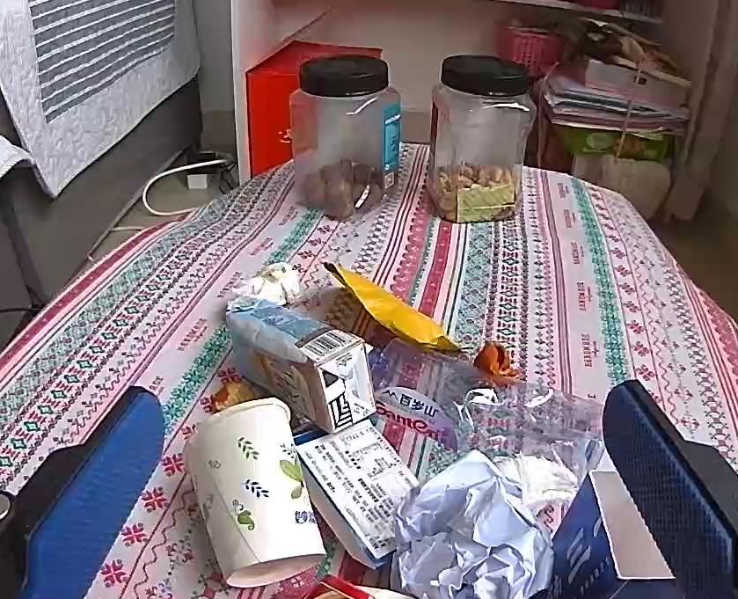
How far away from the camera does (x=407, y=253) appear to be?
531mm

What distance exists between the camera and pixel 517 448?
313 mm

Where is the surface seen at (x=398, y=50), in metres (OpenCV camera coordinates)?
(0.074, -0.647, 1.306)

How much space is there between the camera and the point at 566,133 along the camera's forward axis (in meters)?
1.049

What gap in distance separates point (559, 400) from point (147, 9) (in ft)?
3.369

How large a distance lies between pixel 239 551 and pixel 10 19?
28.34 inches

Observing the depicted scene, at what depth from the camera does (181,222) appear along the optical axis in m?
0.586

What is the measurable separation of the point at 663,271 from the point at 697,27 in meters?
0.789

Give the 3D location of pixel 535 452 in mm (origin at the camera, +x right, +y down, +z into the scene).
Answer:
(101, 96, 314)

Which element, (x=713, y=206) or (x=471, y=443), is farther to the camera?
(x=713, y=206)

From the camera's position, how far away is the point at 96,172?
871 mm

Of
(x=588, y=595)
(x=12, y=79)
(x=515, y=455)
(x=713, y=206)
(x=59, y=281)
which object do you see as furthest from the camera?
(x=713, y=206)

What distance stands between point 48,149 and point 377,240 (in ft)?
1.805

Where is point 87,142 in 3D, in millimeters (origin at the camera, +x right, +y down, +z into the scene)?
(-484, -255, 808)

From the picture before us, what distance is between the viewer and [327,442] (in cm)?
30.8

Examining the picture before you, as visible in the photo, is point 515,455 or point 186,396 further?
point 186,396

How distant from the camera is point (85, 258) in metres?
0.884

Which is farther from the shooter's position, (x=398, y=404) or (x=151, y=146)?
(x=151, y=146)

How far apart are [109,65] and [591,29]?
97.1cm

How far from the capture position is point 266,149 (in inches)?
43.68

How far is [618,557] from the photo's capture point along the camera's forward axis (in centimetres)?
16.0

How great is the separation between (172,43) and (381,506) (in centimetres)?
111.9

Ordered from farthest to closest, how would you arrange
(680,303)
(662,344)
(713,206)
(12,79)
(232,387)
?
(713,206) → (12,79) → (680,303) → (662,344) → (232,387)
